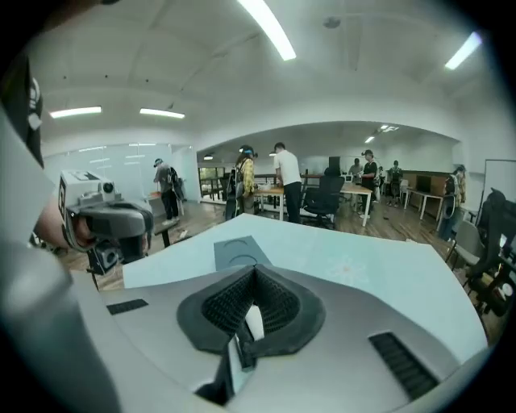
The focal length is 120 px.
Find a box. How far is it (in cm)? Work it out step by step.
Position in the image: (236, 252)
Endpoints: (214, 255), (261, 249)
Span in pixels = √((261 - 214)² + (255 - 249)²) = 47 px
Real span ≈ 15.6 cm
Depth = focal length · real span / span in pixels = 120 · 15.6 / 47 = 39.8 cm
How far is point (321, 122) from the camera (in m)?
2.153
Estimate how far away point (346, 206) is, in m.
3.459
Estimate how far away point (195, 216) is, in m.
3.308
